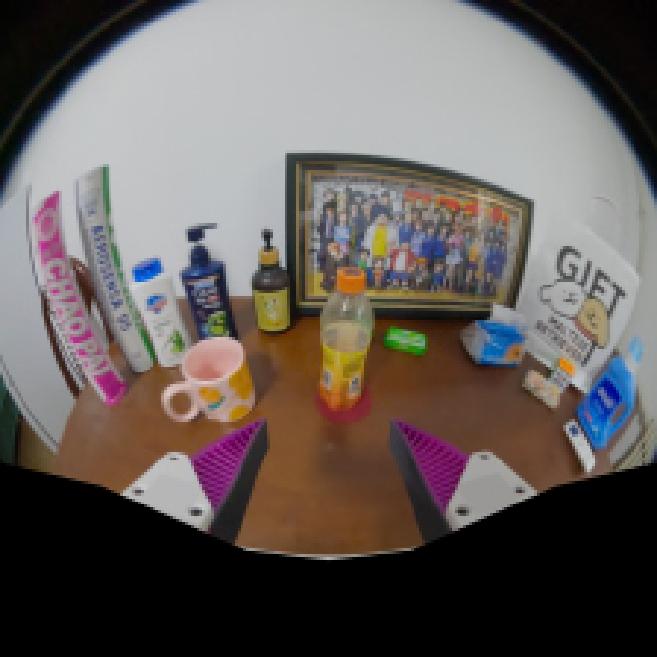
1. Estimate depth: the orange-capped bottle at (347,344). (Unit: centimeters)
Roughly 28.6 centimeters.
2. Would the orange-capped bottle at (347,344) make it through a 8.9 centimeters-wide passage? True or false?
True.
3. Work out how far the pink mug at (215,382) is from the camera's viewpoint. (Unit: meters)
Roughly 0.291 meters.
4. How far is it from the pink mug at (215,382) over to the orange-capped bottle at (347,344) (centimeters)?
Roughly 16.9 centimeters.
